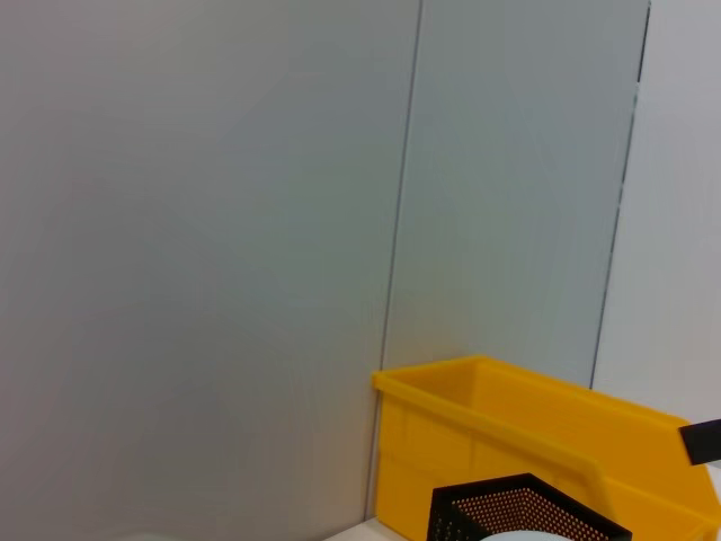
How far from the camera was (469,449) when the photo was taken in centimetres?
46.6

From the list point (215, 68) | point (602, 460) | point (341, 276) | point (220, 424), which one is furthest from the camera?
point (602, 460)

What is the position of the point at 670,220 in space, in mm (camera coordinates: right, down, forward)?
(355, -60, 773)

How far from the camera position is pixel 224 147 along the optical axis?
0.39 metres

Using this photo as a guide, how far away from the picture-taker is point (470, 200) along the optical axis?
57.7cm

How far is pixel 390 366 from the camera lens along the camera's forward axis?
0.53 metres

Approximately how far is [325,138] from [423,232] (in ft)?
0.43

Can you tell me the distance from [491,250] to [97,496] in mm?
384

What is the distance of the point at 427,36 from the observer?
501 mm

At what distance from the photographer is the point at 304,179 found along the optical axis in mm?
435

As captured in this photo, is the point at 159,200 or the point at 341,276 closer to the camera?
the point at 159,200

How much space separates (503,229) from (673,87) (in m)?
0.31

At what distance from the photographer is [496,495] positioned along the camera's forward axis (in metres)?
0.38

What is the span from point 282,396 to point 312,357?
0.03 meters

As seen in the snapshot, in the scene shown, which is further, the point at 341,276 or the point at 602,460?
the point at 602,460

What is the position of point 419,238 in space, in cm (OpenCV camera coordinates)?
(5.2, -2.8, 53.4)

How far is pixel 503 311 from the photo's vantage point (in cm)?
64.8

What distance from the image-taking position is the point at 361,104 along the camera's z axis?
462 mm

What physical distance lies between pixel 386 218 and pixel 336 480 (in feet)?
0.65

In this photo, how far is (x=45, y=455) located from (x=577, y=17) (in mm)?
587

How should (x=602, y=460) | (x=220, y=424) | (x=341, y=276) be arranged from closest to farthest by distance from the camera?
(x=220, y=424) → (x=341, y=276) → (x=602, y=460)

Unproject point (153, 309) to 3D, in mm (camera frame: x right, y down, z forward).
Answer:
(-108, 19, 373)

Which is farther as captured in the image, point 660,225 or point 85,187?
point 660,225
